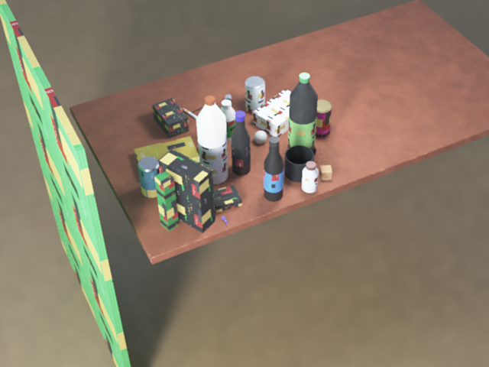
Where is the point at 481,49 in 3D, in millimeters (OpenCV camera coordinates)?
(1235, -698, 4156)

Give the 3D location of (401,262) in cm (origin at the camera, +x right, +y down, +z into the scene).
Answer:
(62.1, 31.3, 316.0)

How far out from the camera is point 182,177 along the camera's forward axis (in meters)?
2.27

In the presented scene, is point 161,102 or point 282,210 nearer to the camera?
point 282,210

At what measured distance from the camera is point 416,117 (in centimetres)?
274.4

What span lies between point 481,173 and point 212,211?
5.300ft

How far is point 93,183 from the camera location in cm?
349.8

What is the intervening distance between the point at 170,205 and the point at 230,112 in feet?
1.44

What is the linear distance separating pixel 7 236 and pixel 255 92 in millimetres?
1287

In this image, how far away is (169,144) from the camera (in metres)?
2.63

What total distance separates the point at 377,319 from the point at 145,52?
1981mm

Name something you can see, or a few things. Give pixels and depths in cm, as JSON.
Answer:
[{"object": "can", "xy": [147, 176], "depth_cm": 241.9}]

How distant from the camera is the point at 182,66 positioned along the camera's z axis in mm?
4092

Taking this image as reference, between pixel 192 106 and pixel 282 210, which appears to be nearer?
pixel 282 210

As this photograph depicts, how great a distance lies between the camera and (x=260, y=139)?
2632mm

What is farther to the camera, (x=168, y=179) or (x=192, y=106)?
(x=192, y=106)

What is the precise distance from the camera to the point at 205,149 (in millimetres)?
2429

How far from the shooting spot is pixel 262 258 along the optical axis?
3187 mm
